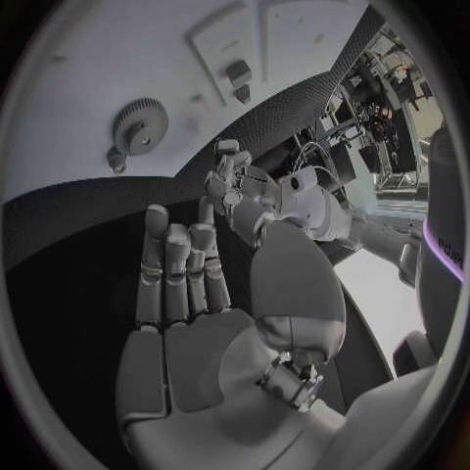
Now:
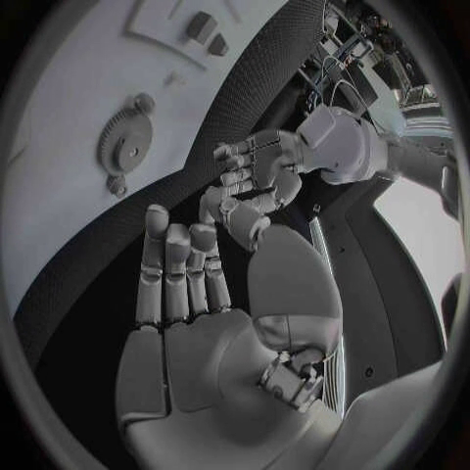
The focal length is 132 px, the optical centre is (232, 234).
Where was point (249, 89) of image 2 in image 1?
[251, 135]
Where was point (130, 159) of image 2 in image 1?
[141, 145]
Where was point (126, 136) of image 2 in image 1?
[146, 124]
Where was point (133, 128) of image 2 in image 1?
[154, 120]
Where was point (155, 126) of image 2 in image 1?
[168, 128]
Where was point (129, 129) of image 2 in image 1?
[150, 119]
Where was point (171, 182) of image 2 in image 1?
[160, 185]
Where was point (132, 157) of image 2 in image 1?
[143, 144]
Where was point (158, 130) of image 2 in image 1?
[169, 133]
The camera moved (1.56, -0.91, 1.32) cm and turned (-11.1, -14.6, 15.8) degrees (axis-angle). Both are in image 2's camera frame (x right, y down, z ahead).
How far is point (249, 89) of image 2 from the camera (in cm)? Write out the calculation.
Match in image 1: (251, 135)
Lens distortion: too large to triangulate
Depth ~ 23.7 cm
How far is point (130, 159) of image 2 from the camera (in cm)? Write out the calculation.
Match in image 1: (141, 145)
Lens distortion: too large to triangulate
Depth ~ 9.9 cm
